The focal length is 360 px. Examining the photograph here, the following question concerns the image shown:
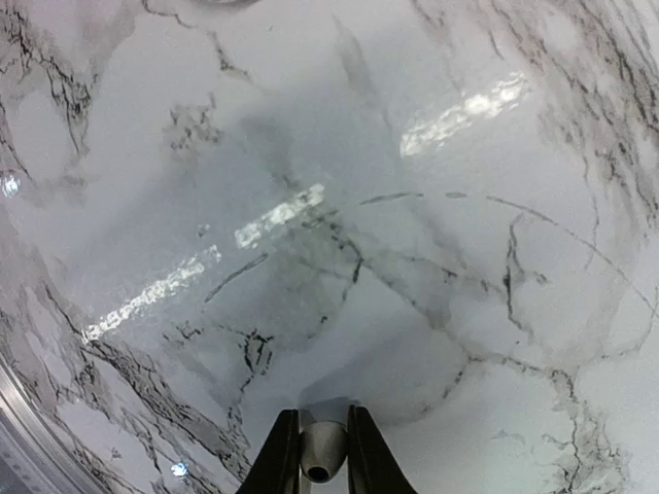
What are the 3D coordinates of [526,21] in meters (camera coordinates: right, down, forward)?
(0.050, -0.054, 0.064)

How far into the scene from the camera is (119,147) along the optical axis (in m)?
0.083

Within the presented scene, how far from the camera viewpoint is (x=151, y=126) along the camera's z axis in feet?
0.266

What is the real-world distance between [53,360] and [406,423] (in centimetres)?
13.2

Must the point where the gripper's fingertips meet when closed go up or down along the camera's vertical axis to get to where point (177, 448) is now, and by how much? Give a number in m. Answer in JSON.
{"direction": "down", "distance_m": 0.023}

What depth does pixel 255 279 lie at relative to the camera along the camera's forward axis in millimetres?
88

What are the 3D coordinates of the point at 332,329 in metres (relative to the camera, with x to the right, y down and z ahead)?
(0.003, 0.022, 0.089)

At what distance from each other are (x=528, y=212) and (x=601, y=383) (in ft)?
0.221

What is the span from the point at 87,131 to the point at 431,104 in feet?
0.305

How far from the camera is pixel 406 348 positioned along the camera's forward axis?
0.287 ft

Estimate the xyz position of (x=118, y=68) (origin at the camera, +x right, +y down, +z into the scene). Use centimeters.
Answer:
(-5.5, -4.8, 7.8)

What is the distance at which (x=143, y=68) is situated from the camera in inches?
3.06

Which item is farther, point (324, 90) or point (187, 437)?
point (187, 437)

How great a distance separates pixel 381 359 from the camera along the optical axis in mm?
89

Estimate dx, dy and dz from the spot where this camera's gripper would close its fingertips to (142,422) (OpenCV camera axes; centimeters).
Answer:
(-6.6, 1.3, 1.4)

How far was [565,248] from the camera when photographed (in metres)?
0.076

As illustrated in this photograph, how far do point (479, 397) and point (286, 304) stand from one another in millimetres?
62

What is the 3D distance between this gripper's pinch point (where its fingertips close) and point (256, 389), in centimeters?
2.2

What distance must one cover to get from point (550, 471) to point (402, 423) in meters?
0.070

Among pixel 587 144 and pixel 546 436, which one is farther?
pixel 546 436

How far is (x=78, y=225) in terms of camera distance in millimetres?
91

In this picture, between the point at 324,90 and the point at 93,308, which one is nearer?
the point at 324,90

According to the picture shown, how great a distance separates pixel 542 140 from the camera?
0.234 ft

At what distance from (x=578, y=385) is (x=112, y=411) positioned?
162 mm

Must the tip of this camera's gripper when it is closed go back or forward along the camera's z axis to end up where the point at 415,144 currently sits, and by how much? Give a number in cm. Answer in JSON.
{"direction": "back", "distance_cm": 1.8}
